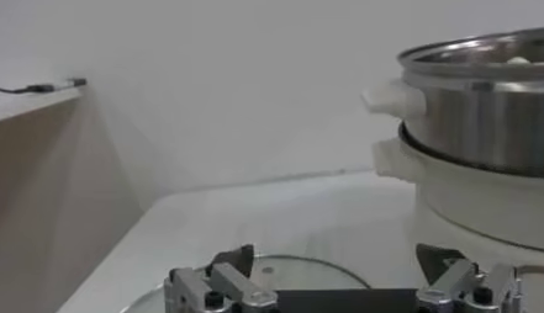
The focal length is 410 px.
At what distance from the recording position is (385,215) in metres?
0.54

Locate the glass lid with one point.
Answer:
(286,277)

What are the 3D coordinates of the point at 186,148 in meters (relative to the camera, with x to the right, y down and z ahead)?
(-0.147, -0.014, 0.730)

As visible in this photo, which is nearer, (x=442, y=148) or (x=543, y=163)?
(x=543, y=163)

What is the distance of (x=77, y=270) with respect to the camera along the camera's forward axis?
828 mm

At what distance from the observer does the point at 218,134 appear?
2.348 feet

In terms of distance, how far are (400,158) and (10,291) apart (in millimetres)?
848

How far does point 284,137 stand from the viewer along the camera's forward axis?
0.70 m

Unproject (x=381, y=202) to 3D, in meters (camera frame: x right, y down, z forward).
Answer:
(0.160, 0.067, 0.575)

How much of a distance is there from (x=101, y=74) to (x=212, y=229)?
0.33 metres

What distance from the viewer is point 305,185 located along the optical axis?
68.8 cm

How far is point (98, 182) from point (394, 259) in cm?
55.8

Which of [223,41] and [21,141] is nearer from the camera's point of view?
[223,41]

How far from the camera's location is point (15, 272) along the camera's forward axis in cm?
84.1

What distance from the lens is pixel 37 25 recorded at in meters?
0.69

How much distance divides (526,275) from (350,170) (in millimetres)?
440

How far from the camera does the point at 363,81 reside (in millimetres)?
660

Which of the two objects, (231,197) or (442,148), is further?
(231,197)
